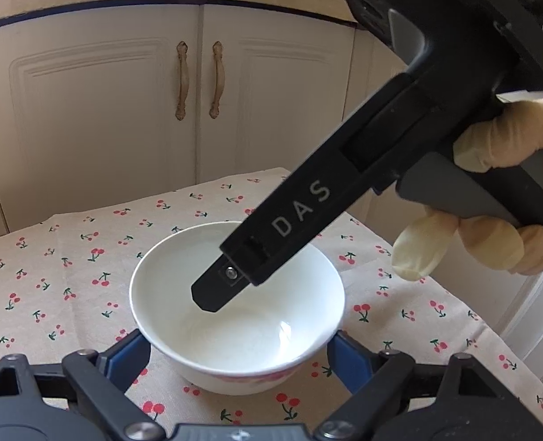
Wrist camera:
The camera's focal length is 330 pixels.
### Are the camera and the cherry-print tablecloth at (x=22, y=277) separated by more than 31 centimetres? True or false?
False.

### Distance from the small white bowl at (x=239, y=312) to the point at (x=33, y=60) (cm)? Answer in a sentence.
The Euclidean distance from the point at (x=33, y=60) to the small white bowl at (x=239, y=312) measures 47.6 centimetres.

### Estimate the camera's range to the small white bowl at (x=239, y=312). Use cm. Answer in a sentence.
Judging by eye, the small white bowl at (x=239, y=312) is 18.9 centimetres from the camera.

### i need the depth for the point at (x=206, y=393)
Use cm. Answer in a sentence.
Along the camera's viewing axis, the point at (x=206, y=393) is 16.3 centimetres out.

### The cherry-print tablecloth at (x=22, y=277) is how far from the point at (x=179, y=286) (cm)? Answer in a sentence.
The cherry-print tablecloth at (x=22, y=277) lies at a distance from the point at (x=179, y=286) of about 15.6 centimetres.

### What's the depth to the point at (x=179, y=286) (cm)? Answer in a sentence.
The point at (x=179, y=286) is at a depth of 18.3 centimetres.

### Distance from camera to the point at (x=189, y=166): does it exceed 31 centimetres? True or false?
True.

